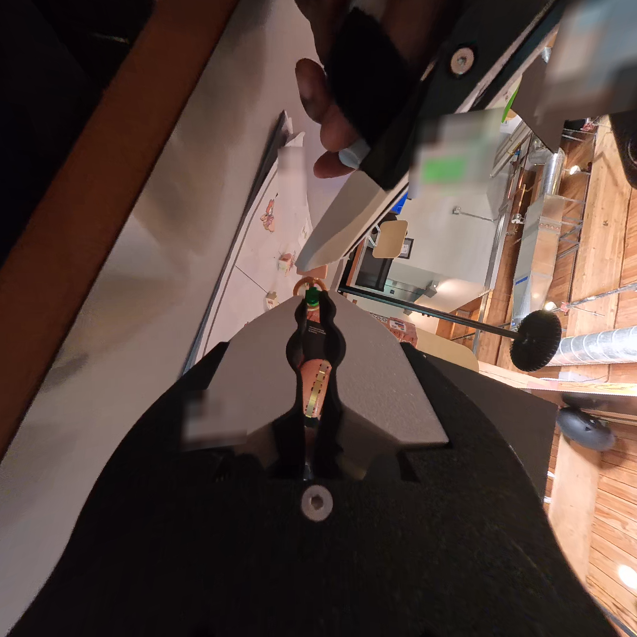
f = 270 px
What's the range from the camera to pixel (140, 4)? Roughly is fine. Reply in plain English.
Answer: It's about 4 inches away.
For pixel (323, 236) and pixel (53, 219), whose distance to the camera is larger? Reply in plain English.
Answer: Pixel (323, 236) is deeper.
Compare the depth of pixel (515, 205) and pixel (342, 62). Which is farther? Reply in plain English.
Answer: pixel (515, 205)
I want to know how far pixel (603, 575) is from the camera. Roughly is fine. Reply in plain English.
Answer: I'd say 91 inches.
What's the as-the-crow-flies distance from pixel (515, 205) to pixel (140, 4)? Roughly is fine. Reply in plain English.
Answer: Estimated: 230 inches.
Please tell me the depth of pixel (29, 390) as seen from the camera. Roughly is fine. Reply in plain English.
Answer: 3 inches from the camera.
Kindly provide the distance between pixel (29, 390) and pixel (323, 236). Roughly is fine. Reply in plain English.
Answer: I'd say 4 inches.
